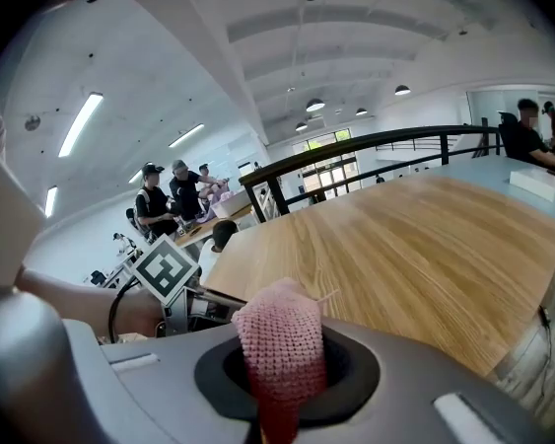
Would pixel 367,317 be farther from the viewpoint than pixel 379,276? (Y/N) N
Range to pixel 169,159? 463.1 centimeters
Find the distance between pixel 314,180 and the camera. 667.7 centimeters
